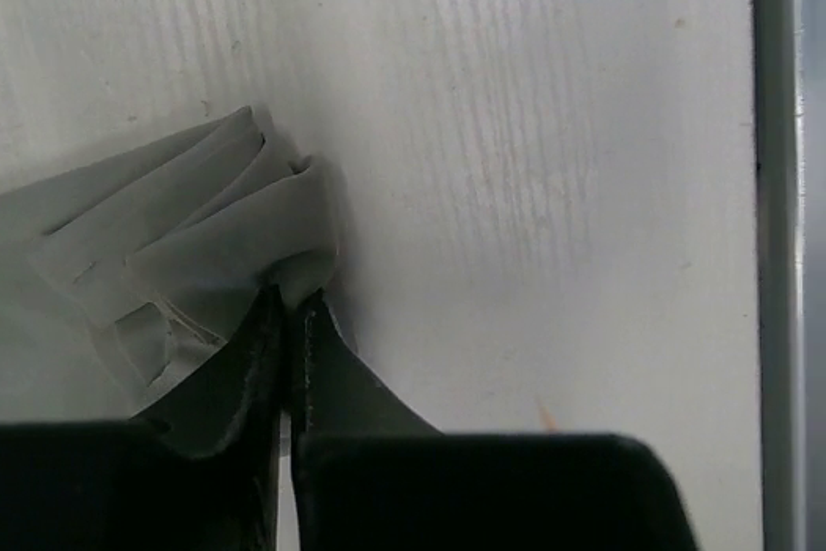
Relative to the hand, does the grey cloth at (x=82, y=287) fall on the left or right?
(A) right (B) left
Answer: B
